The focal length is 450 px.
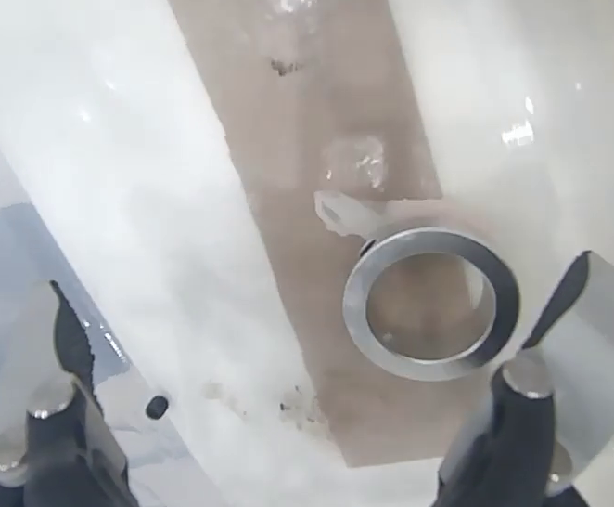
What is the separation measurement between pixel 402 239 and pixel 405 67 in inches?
1.85

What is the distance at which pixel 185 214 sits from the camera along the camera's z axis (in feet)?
0.490

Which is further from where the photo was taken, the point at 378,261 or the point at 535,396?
the point at 378,261

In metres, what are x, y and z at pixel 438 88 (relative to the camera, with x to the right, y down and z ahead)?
(0.036, -0.045, 0.123)

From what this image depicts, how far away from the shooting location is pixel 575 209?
0.128 m

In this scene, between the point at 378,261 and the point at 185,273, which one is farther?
the point at 185,273

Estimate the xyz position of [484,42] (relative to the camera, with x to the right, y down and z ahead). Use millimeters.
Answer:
(47, -55, 117)

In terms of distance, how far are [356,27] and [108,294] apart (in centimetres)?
12.6

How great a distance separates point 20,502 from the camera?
0.075m

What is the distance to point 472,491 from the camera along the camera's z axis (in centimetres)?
6.8

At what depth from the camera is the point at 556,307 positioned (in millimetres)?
93

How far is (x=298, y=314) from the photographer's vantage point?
0.155 meters

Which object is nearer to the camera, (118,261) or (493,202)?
(493,202)

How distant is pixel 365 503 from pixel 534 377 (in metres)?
0.132

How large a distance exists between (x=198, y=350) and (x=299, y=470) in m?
0.067

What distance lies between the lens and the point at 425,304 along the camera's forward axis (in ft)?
0.478

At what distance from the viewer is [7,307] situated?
178mm
